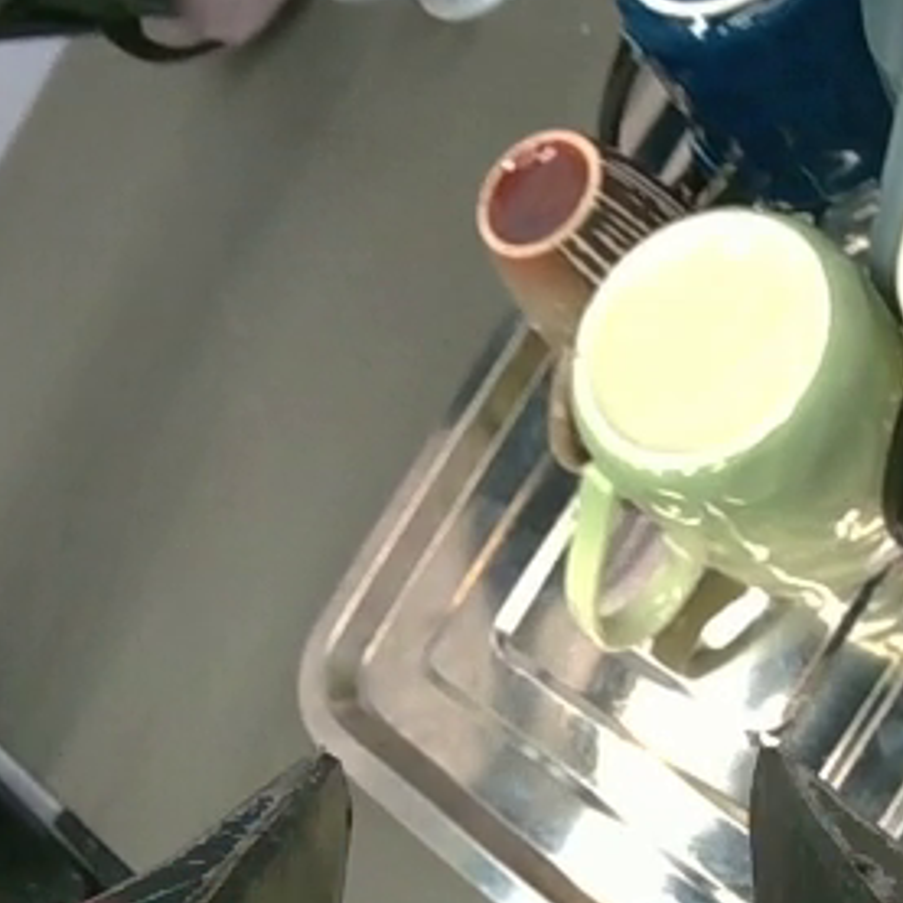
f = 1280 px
What distance is there between the brown striped mug near <568, 207> and the pale green mug near <735, 353>, in centimetres?
=> approx. 7.9 centimetres
Where along the depth axis is the brown striped mug near <568, 207>, counting from the camera, in centimetres?
=> approx. 36.1 centimetres
From this vantage point, how far off is the pale green mug near <735, 353>, in centimetres?
=> approx. 31.7 centimetres
Estimate the pale green mug near <735, 353>'s real width, not how big it looks in the image. (in centimetres)
=> approx. 8.0 centimetres
